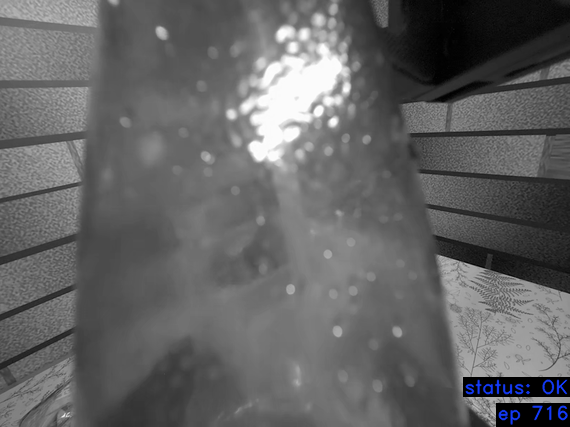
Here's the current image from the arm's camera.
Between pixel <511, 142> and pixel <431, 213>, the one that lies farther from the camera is pixel <431, 213>.
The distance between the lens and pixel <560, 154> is 18 in.
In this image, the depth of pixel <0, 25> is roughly 15 in.
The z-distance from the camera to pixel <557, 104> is 18 in.
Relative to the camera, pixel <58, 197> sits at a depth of 18 in.
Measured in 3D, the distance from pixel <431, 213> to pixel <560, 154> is 11 in.
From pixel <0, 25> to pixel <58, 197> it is 10 in.
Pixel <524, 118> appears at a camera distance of 19 in.
